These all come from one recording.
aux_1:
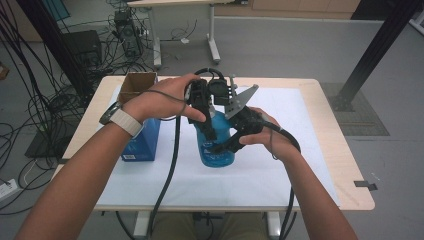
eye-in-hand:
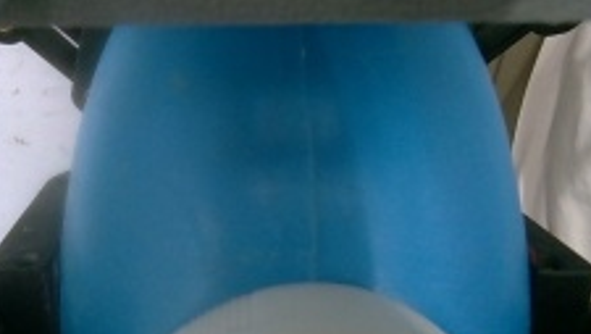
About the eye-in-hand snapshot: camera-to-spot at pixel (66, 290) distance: 7.2 centimetres
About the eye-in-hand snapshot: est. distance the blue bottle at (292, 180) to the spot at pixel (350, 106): 1.1 centimetres
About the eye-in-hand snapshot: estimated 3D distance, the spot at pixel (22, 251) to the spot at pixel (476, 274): 6.0 centimetres
